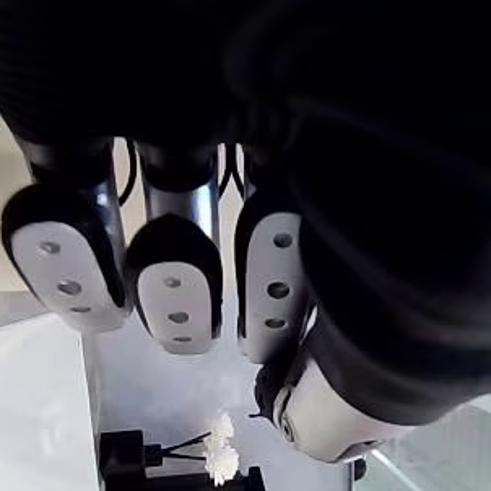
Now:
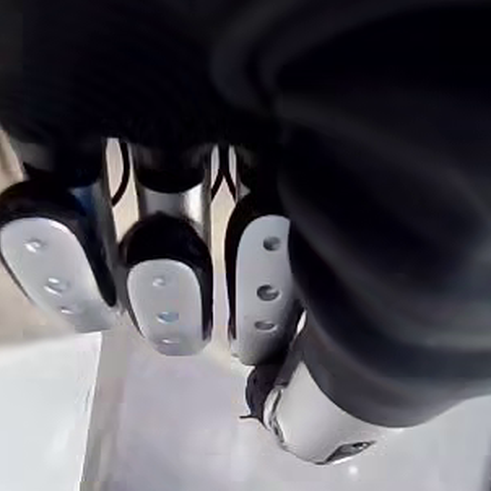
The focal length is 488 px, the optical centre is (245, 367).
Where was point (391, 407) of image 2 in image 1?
on the gripper
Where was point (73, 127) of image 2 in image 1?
on the gripper
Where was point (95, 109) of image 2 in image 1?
on the gripper
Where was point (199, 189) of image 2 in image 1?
on the gripper
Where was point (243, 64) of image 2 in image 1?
on the gripper
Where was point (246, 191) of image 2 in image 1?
on the gripper
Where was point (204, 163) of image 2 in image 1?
on the gripper
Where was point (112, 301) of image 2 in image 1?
on the gripper
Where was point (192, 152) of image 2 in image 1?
on the gripper
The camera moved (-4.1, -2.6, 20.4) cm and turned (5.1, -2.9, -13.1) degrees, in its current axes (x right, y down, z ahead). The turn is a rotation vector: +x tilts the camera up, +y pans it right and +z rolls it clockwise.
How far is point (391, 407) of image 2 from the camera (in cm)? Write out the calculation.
Same point in image 1: it moves with the camera, so can't triangulate
Depth by eye ~ 8.3 cm
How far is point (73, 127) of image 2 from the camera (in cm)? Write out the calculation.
Same point in image 1: it moves with the camera, so can't triangulate
Depth by eye ~ 7.5 cm
